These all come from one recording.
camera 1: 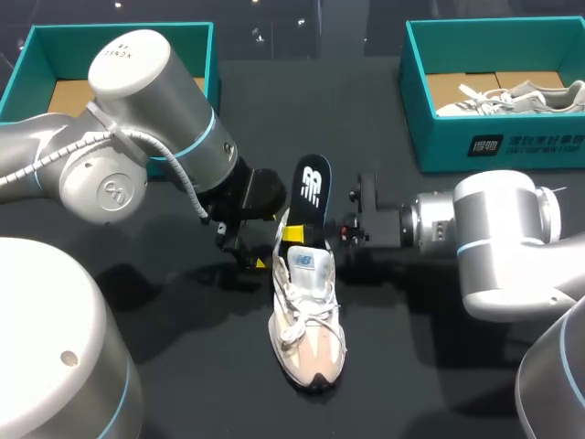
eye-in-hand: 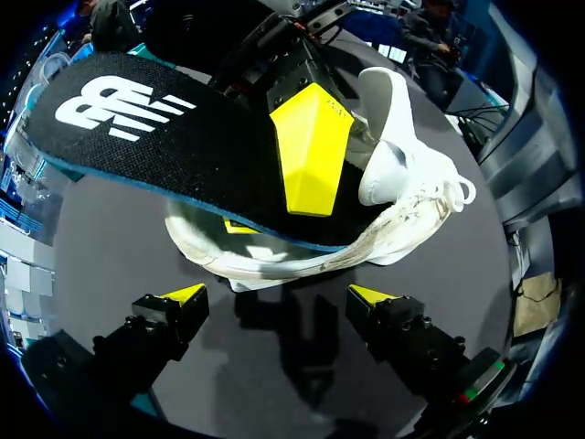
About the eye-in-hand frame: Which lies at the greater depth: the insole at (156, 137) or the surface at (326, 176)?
The surface at (326, 176)
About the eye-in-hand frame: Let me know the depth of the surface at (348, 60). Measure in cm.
32.5 centimetres
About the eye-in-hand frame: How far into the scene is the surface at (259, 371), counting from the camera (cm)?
15.2 centimetres
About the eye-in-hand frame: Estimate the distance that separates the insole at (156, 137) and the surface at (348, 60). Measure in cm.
48.6 centimetres
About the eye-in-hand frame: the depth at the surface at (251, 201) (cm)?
6.2 centimetres
